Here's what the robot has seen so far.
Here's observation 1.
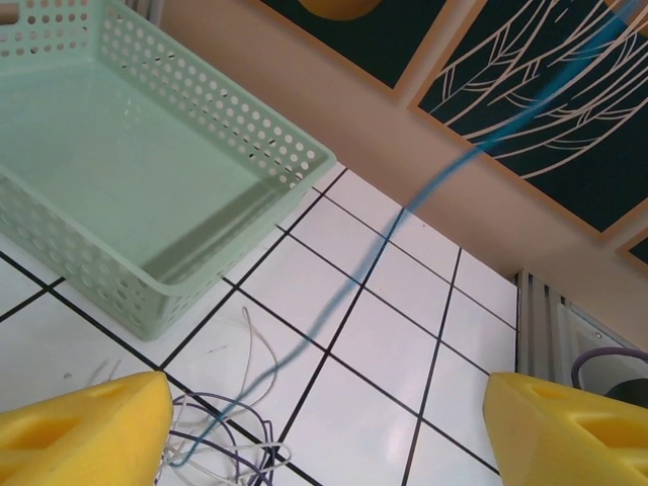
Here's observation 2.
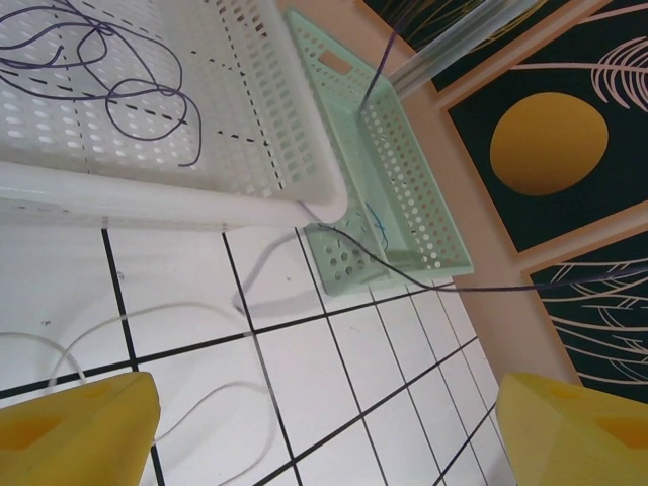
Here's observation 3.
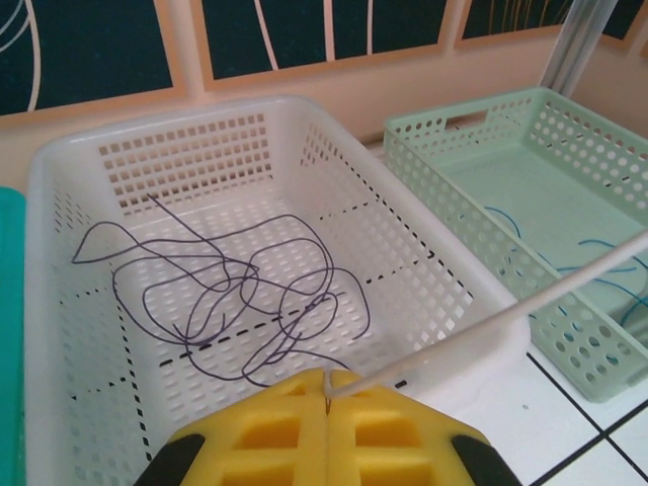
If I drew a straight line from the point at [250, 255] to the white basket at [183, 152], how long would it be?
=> The estimated distance from the white basket at [183, 152] to the point at [250, 255] is 12 cm.
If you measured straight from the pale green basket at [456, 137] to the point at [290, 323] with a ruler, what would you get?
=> Taking depth into account, the pale green basket at [456, 137] and the point at [290, 323] are 32 cm apart.
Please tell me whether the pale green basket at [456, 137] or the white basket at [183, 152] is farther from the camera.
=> Between the pale green basket at [456, 137] and the white basket at [183, 152], the one lying at greater depth is the pale green basket.
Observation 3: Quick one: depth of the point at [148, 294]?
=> The point at [148, 294] lies at roughly 36 cm from the camera.
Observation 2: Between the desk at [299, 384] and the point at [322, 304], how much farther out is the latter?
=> Measured from the camera, the point at [322, 304] sits behind the desk at [299, 384] by 7 cm.
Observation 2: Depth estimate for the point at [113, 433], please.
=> The point at [113, 433] sits 8 cm from the camera.
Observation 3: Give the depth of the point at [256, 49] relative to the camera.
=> In camera coordinates, the point at [256, 49] has a depth of 43 cm.
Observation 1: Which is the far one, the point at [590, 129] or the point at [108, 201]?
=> Of the pair the point at [590, 129] and the point at [108, 201], the one farther out is the point at [590, 129].
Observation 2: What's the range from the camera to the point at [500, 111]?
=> The distance from the camera to the point at [500, 111] is 73 cm.
